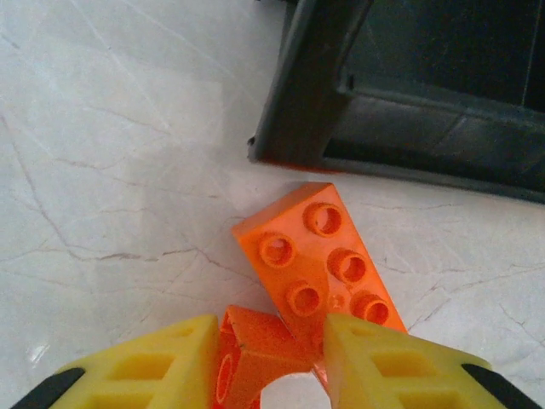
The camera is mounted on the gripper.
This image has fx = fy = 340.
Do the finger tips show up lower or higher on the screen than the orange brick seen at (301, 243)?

The finger tips are lower in the 2D image.

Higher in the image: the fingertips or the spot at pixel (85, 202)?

The spot at pixel (85, 202) is higher in the image.

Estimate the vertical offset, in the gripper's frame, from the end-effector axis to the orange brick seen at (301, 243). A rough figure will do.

Go 22 mm up.

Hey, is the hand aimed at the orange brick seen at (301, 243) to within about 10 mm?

No.

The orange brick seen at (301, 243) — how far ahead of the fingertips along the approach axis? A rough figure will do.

Still 12 mm.

